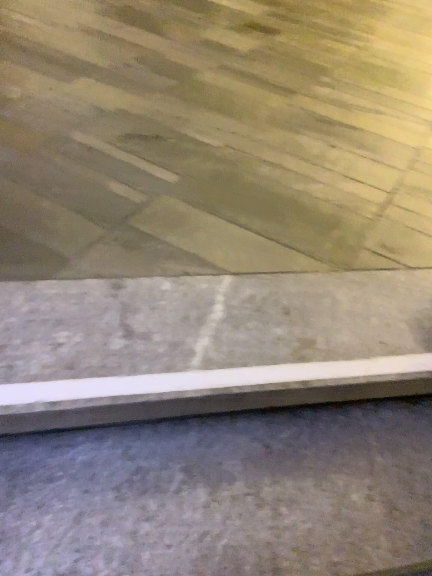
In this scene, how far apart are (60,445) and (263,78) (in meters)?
2.03

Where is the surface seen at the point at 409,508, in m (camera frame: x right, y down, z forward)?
(0.41, 0.48, 1.03)

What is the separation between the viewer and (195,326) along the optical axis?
1118 millimetres

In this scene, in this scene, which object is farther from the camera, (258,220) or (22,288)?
(258,220)

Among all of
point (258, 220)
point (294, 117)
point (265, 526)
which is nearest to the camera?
point (265, 526)

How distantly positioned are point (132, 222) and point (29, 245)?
29 cm

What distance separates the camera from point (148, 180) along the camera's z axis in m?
1.56

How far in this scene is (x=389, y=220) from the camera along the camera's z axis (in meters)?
1.58

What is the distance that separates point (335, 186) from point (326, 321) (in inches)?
26.7

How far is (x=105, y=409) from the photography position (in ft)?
3.17

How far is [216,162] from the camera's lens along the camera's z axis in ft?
5.60

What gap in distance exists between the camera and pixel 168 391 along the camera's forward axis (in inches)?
38.3

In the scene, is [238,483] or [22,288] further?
[22,288]

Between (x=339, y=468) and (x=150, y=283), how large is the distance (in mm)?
614

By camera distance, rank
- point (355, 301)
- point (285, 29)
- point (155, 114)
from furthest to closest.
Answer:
point (285, 29)
point (155, 114)
point (355, 301)

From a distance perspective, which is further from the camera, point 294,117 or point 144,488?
point 294,117

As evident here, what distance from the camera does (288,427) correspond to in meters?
1.13

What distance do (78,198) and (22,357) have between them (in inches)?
23.4

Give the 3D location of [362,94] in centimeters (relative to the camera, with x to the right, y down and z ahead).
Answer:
(75, -96, 246)

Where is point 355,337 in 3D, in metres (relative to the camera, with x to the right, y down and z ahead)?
(0.34, 0.13, 1.16)

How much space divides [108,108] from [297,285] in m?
1.13

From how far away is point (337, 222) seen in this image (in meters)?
1.52

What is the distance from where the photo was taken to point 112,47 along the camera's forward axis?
2.43m
